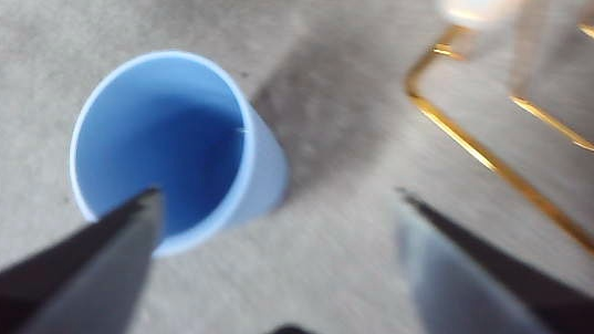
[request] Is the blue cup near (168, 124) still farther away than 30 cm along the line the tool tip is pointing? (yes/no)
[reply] no
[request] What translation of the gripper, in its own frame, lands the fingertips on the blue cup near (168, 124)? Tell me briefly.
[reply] You'd move 6.2 cm left, 3.5 cm down and 14.0 cm forward.
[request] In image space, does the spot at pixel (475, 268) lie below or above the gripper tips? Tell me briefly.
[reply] In the image, the spot at pixel (475, 268) is below the gripper tips.
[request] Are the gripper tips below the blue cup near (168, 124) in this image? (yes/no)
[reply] Yes.
